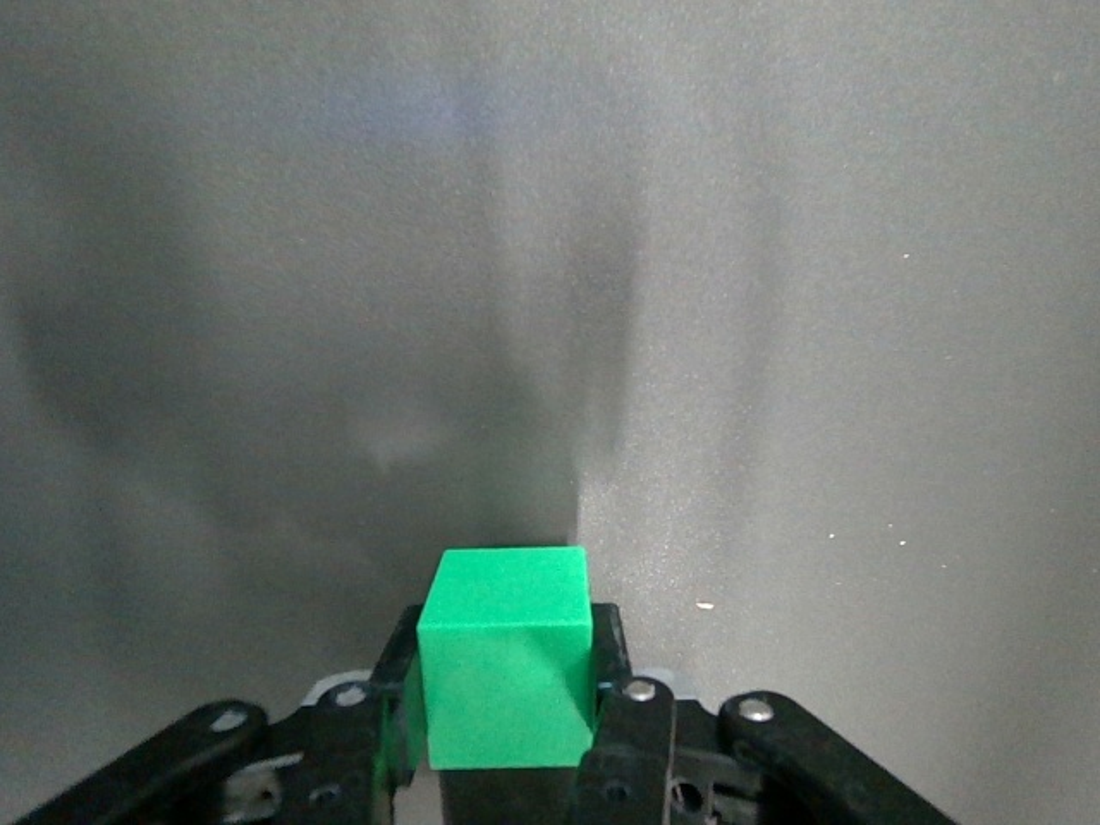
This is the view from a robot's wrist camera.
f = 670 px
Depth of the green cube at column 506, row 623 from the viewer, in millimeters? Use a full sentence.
Measured from the camera, the green cube at column 506, row 623 is 135 millimeters away.
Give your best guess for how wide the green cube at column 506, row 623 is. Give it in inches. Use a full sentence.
A gripper closing on the green cube at column 506, row 623 needs an opening of about 1.3 inches.
